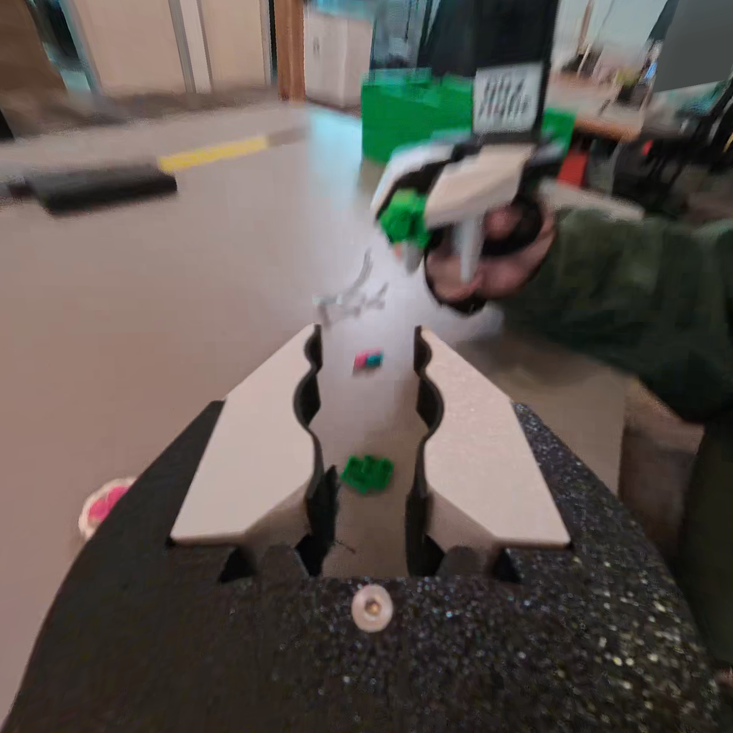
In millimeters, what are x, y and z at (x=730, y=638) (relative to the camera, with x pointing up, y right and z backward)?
(-159, 213, -205)

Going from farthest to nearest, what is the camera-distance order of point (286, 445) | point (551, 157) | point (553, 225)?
point (553, 225) > point (551, 157) > point (286, 445)

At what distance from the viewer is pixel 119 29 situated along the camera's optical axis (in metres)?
3.04

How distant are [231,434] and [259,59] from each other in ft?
18.65

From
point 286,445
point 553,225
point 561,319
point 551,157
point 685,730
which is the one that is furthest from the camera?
point 561,319

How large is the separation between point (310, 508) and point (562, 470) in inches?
2.10

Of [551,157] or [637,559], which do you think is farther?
[551,157]

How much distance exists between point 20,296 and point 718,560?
0.53 m

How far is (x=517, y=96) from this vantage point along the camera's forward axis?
218 millimetres

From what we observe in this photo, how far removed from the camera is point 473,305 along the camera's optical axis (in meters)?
0.27

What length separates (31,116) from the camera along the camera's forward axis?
8.311 feet

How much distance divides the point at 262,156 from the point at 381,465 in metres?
0.54

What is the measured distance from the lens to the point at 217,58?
3785 mm

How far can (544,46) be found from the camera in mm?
196

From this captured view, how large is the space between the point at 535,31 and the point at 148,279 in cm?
31.8

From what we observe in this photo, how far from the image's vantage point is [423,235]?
0.14m

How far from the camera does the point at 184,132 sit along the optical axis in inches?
22.75

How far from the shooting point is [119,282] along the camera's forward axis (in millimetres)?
292

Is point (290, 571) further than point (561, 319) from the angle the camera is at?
No

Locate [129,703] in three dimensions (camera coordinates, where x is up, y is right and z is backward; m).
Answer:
(-0.040, -0.028, -0.042)

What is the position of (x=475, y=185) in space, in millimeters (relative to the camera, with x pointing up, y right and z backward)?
(76, 46, -146)

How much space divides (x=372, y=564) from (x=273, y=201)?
419 mm

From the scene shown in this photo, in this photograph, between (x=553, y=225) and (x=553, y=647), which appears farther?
(x=553, y=225)
